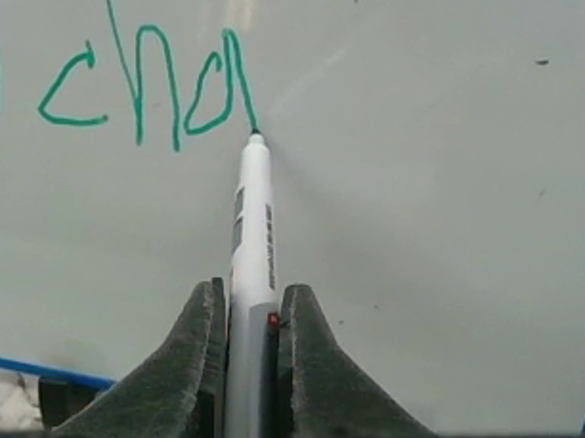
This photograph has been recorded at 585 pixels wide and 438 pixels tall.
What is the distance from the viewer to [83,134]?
9.14 inches

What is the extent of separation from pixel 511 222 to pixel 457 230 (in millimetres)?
15

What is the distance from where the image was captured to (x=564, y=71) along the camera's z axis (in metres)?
0.18

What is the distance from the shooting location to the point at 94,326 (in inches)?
11.42

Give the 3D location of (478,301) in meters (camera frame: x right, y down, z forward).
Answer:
(0.058, 0.026, 0.234)

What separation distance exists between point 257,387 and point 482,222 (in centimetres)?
12.3

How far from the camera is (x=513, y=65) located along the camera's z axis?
18.4cm

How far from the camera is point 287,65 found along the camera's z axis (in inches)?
7.87

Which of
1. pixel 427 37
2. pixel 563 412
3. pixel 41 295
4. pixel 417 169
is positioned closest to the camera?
pixel 427 37

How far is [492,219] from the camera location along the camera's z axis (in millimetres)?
214

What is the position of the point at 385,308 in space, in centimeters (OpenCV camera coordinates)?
(3.0, 2.9, 24.6)

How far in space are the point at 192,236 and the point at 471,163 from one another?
0.10 m

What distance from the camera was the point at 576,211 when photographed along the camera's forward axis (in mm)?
205

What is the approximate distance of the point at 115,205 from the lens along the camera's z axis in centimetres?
24.8

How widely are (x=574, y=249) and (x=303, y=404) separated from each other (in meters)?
0.15

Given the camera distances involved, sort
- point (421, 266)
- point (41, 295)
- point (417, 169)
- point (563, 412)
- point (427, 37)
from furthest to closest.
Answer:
point (41, 295) > point (563, 412) > point (421, 266) > point (417, 169) > point (427, 37)

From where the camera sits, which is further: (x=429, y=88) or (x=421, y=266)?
(x=421, y=266)

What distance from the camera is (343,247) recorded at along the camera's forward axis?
234mm

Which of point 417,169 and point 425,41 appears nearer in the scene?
point 425,41

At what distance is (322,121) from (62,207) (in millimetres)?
101

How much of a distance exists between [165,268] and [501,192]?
11.8 centimetres

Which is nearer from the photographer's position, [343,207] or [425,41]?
[425,41]

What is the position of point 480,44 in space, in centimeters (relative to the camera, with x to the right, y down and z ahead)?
(4.6, -4.3, 18.3)
